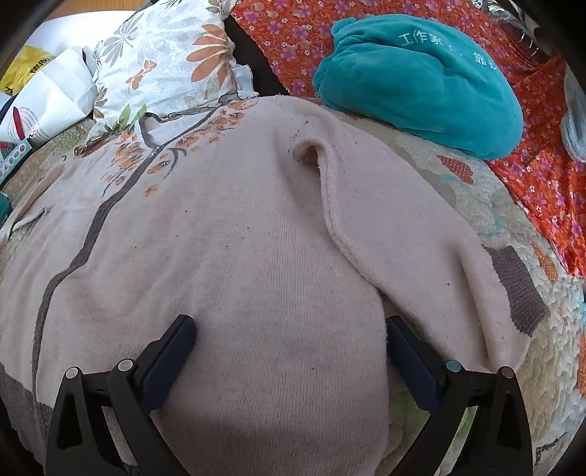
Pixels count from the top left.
> Work out how far the surface at (177, 402) is from the camera's viewpoint. In inches, please.
3.0
> Next: the pink sweater at (234, 234) or the surface at (359, 86), which is closer to the camera?
pink sweater at (234, 234)
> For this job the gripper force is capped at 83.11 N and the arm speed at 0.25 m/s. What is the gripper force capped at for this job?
The gripper force is capped at 83.11 N.
> Depth to the surface at (175, 296), please. In inches, please.
4.4
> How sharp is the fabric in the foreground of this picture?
Fairly sharp, with visible texture
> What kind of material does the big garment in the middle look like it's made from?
Soft knit or fleece fabric
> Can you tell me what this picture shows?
A pinkish-beige garment with dark trim is spread over patterned bedding, with a floral pillow, a teal bundle and red floral cloth behind it and two dark gripper fingers in front.
